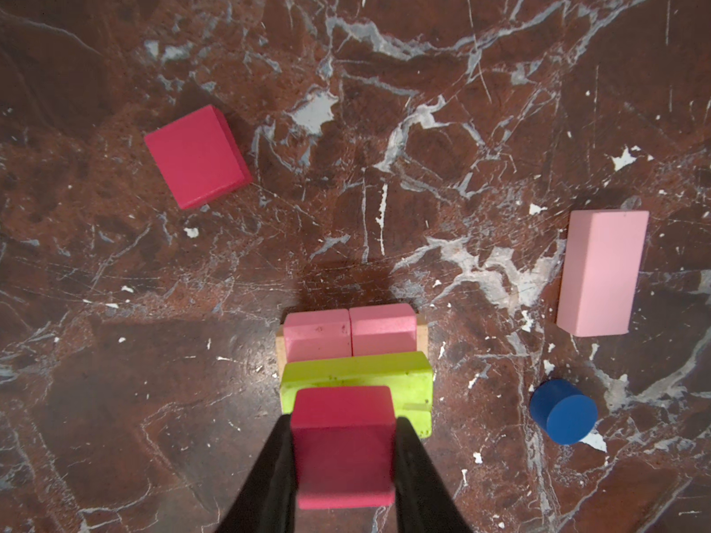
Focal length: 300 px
Between the green-topped tower at (356, 373) and the red cube at (342, 456), how far is it?
It comes to 3.6 centimeters.

Find the depth of the red cube at (342, 456).
8.5 centimeters or so.

Which would the camera see as farther away: the green-topped tower at (356, 373) or the spot at (575, 309)?
The spot at (575, 309), it's more distant.

Does the spot at (472, 469) or the spot at (381, 91) sit farther from the camera?
It would be the spot at (472, 469).

What's the z-distance of the spot at (553, 283) from the camera?
Maybe 16.6 centimeters.

